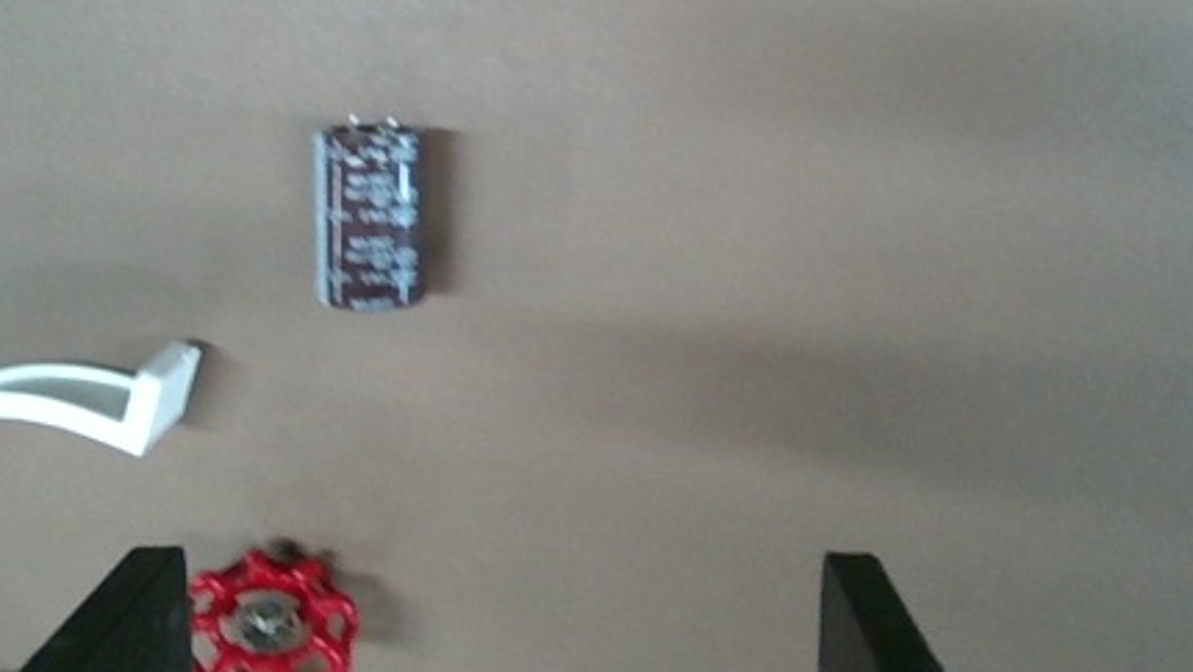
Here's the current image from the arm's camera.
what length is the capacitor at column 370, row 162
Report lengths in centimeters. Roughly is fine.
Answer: 5 cm.
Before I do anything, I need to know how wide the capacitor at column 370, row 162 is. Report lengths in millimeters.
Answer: 26 mm.
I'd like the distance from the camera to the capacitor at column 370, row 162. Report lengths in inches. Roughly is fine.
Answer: 11 in.
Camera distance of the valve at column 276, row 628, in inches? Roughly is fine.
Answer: 12 in.
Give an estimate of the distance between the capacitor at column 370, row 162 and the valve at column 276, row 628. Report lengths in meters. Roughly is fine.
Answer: 0.13 m.
